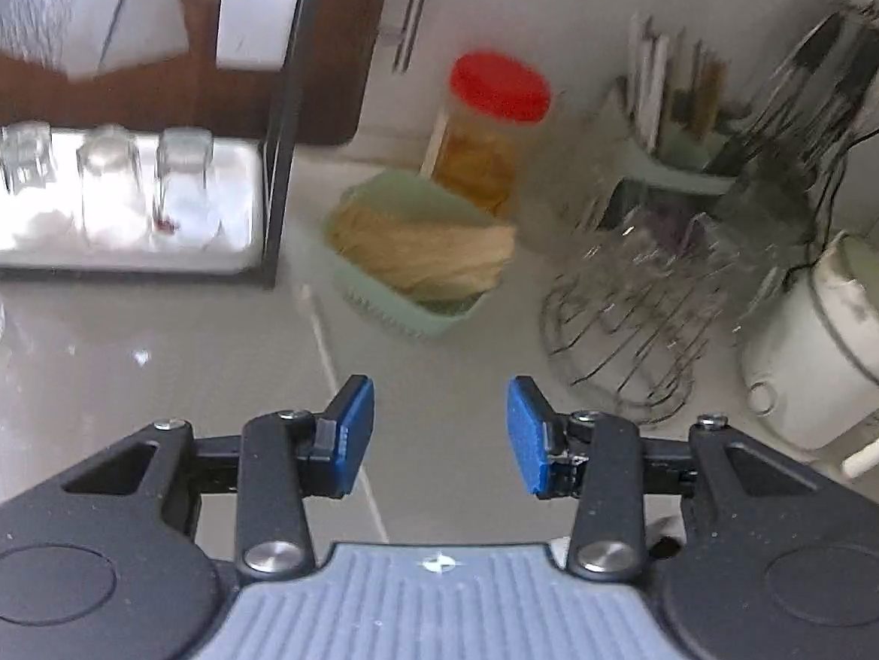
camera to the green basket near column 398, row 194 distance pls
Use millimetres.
Depth: 495 millimetres.

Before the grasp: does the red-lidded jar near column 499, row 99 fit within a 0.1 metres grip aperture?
Yep.

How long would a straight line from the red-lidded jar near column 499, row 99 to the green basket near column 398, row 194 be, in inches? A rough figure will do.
~5 inches

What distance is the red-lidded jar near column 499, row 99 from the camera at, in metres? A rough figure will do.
Around 0.46 metres.

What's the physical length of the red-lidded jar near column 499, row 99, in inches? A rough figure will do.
About 5 inches.

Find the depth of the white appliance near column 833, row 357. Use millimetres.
Looks like 431 millimetres.

